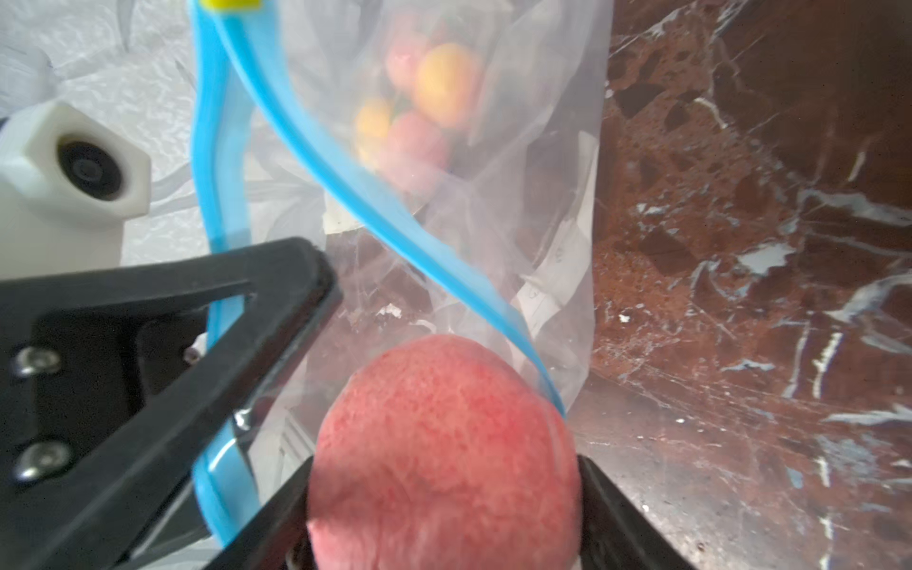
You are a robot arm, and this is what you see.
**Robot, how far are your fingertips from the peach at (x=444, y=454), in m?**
approx. 0.027 meters

